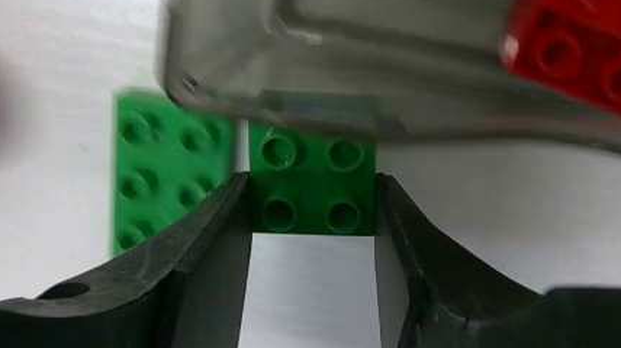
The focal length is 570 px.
With pixel x increasing to the right, is the organizer tray at (467, 125)'s x-coordinate minus the image centre's x negative or positive?
Answer: positive
Would a small pan to the right move the organizer tray at (467, 125) closer to the edge of the picture?
Answer: no
